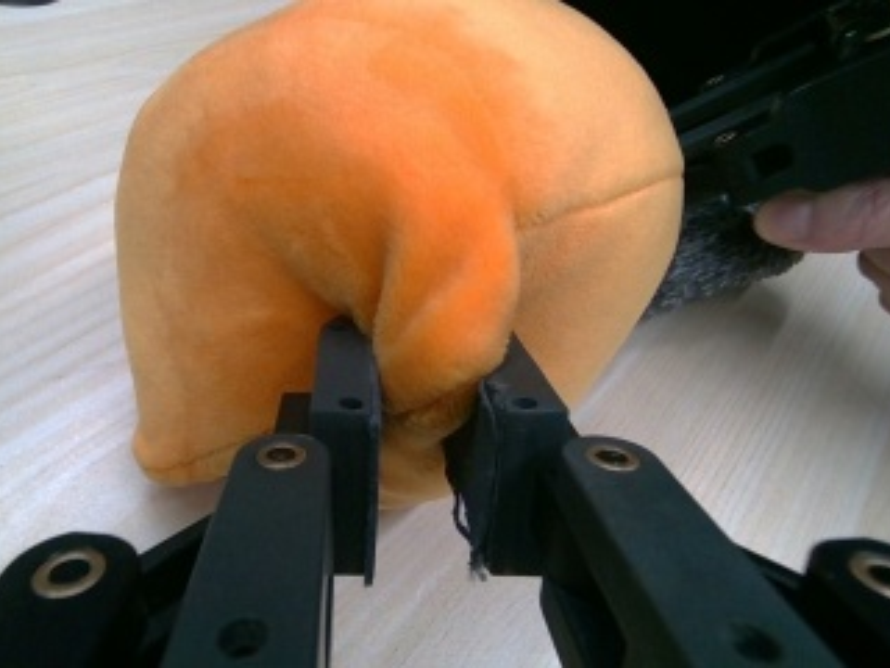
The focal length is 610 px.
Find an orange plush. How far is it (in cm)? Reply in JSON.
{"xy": [396, 179], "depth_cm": 9.2}
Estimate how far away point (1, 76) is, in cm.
24.5
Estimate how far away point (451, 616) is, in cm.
14.9
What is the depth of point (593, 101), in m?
0.104
